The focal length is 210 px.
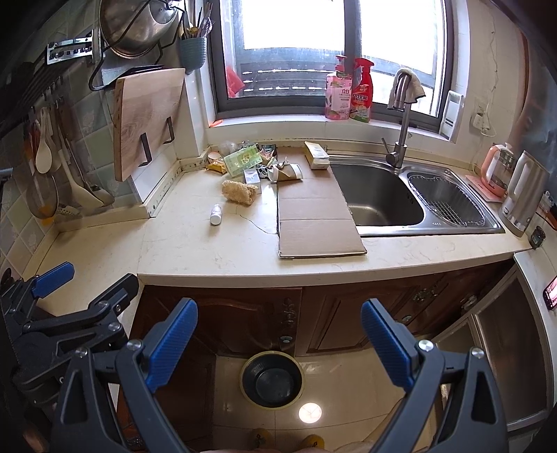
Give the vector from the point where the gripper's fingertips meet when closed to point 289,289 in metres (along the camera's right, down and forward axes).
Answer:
(0.018, 0.060, 0.268)

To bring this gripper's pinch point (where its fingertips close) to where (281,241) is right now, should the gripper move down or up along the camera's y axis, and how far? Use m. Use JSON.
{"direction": "up", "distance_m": 0.032}

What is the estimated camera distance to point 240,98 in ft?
2.409

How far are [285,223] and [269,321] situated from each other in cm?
25.7

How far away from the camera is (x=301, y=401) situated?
2.467 ft

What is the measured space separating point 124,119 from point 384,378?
1.322 meters

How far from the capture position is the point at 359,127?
69.2 cm

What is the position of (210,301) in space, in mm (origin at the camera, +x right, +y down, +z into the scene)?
(-158, 142, 454)

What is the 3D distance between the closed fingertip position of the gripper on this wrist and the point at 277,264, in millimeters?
253

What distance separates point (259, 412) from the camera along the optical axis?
717 millimetres

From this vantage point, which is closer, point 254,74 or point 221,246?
point 221,246

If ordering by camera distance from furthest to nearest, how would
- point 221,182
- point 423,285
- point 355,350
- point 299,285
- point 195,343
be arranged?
point 355,350, point 195,343, point 221,182, point 423,285, point 299,285

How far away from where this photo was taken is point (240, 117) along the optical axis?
29.69 inches

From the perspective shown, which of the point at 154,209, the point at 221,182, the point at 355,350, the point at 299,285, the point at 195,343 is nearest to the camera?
the point at 299,285

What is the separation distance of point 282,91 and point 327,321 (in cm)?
88.4

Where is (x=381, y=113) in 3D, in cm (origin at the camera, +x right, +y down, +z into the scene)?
(45.0, -55.4, 74.1)

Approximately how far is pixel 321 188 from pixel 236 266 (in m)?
0.305

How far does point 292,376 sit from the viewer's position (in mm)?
805

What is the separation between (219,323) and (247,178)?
1.325ft

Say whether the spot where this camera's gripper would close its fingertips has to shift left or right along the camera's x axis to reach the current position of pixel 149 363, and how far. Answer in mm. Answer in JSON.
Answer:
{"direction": "left", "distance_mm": 53}

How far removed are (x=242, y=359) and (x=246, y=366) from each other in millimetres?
228

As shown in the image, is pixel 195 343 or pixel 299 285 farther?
pixel 195 343

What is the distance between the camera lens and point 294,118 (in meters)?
0.711

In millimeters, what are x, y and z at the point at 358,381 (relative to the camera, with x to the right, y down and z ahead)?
(377, 677, 799)

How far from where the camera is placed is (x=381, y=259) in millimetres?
379

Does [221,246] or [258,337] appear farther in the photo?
[258,337]

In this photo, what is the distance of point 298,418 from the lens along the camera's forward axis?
695mm
